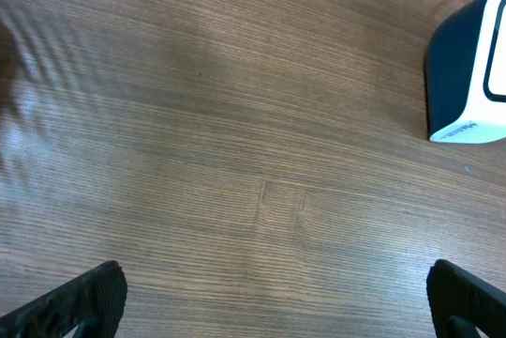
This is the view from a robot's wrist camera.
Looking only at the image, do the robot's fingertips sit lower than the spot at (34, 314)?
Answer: no
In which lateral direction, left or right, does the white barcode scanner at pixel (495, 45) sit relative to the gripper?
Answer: right
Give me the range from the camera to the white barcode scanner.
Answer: ~24.5 cm
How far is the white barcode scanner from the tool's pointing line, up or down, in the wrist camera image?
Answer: 5.5 cm up
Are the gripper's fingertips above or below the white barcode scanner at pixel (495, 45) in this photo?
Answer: below
